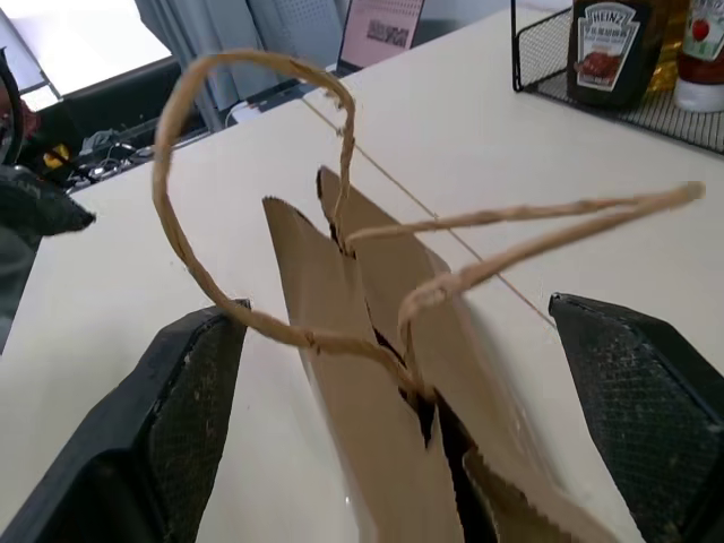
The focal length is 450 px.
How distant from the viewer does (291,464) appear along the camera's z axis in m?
0.241

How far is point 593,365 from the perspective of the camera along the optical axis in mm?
83

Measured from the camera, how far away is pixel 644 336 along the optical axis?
0.071 metres

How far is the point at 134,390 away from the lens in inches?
2.48

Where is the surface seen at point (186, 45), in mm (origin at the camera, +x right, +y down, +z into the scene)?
(-484, -643, 1254)

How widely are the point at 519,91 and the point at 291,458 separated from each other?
1.485ft

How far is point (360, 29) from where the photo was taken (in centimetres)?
104.7

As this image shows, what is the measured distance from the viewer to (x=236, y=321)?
0.305 feet

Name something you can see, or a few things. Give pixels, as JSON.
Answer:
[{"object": "handles", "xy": [341, 242]}]

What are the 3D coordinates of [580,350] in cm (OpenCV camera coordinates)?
(4.5, 1.6, 8.8)

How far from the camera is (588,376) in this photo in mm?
85

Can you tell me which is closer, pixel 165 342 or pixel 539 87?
pixel 165 342

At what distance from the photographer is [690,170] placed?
333 millimetres

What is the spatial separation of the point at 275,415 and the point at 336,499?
0.065 meters

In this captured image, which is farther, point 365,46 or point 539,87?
point 365,46

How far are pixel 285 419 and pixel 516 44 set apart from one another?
0.437 meters

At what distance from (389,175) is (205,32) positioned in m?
1.063

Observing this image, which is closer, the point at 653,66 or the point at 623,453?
the point at 623,453
